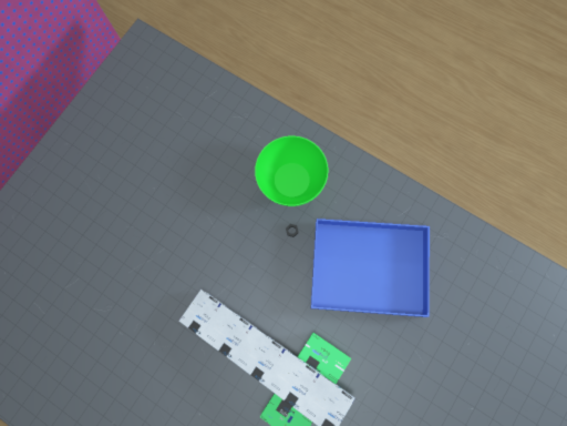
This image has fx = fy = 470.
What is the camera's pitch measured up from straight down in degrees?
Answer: 13
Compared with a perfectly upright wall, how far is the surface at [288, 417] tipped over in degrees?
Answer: 90
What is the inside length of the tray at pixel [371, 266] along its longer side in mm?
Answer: 146
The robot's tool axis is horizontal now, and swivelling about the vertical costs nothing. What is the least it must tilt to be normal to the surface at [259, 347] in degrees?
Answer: 81
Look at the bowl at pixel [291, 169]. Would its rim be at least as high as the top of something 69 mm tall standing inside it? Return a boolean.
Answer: false
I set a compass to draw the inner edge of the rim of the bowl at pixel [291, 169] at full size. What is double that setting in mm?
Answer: 94
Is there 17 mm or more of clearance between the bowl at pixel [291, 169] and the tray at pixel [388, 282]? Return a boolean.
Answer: true
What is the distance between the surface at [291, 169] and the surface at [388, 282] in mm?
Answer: 206
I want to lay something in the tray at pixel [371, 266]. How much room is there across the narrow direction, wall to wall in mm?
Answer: 114
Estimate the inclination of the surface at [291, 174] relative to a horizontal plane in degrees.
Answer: 0
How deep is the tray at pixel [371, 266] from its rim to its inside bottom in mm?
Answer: 25
